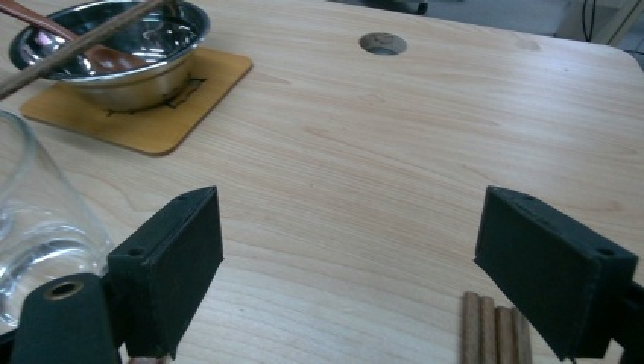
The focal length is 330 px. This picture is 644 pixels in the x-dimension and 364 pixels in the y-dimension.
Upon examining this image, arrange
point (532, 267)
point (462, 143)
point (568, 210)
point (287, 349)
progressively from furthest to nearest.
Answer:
point (462, 143) → point (568, 210) → point (287, 349) → point (532, 267)

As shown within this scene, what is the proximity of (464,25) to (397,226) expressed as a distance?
11.76 inches

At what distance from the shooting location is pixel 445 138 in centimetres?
24.9

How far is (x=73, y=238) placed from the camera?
0.180 m

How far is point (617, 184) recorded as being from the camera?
223mm

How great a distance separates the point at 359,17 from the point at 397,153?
227 mm

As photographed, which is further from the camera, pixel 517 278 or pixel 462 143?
pixel 462 143

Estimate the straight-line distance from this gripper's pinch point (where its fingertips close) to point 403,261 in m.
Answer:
0.088

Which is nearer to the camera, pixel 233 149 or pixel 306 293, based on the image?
pixel 306 293

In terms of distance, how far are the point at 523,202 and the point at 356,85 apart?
228 mm

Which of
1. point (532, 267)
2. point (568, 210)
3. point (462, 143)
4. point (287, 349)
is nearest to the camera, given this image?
point (532, 267)

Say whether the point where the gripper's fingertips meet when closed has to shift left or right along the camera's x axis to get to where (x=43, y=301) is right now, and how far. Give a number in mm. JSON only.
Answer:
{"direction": "left", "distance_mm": 56}

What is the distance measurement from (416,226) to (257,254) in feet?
0.310

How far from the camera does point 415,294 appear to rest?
0.170 m

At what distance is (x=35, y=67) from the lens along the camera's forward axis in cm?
19.9

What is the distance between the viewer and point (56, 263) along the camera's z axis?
0.170m

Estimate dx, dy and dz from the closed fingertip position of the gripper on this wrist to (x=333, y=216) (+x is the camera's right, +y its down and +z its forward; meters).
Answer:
(-0.001, 0.014, 0.089)

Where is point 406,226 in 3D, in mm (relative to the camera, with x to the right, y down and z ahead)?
(51, 27, 197)

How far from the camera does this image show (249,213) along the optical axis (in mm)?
201

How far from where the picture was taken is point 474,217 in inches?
7.96

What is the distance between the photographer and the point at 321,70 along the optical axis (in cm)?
30.7

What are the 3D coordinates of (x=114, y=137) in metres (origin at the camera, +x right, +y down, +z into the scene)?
(-0.149, -0.032, 0.237)

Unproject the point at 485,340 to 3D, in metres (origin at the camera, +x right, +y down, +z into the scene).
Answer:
(0.075, 0.073, 0.150)

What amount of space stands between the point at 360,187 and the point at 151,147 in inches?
5.84

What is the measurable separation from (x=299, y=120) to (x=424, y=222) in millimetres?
122

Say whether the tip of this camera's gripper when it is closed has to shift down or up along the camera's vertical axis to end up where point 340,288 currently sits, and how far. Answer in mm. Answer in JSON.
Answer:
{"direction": "down", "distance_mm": 49}

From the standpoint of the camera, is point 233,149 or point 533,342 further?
point 233,149
